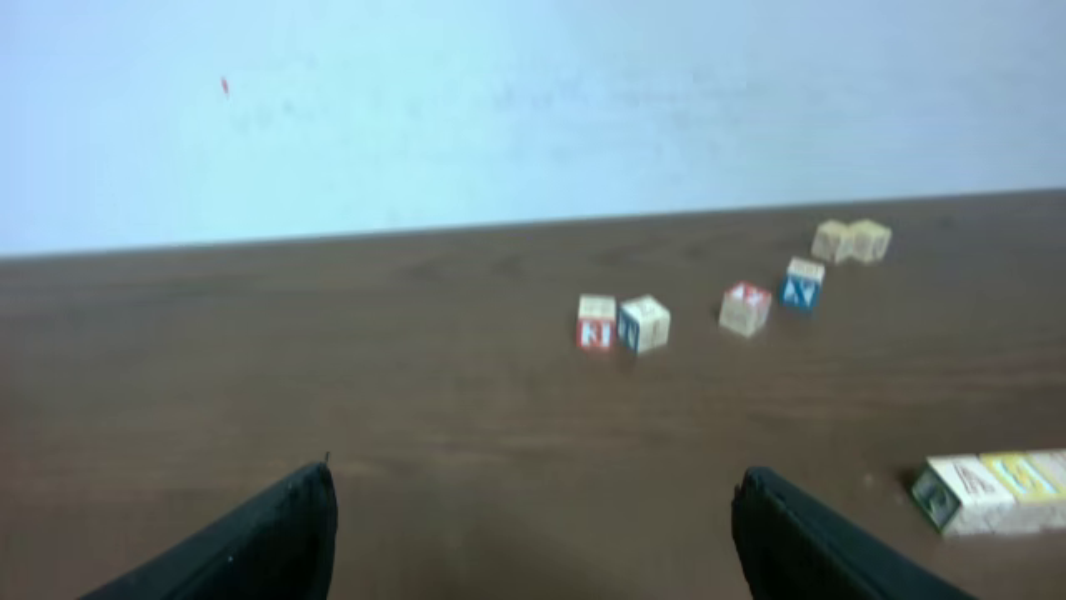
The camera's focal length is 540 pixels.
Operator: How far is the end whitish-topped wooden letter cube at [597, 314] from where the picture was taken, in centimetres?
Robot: approx. 43.0 centimetres
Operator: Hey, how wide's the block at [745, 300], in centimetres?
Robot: approx. 3.8 centimetres
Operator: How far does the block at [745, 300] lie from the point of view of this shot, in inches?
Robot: approx. 17.3 inches
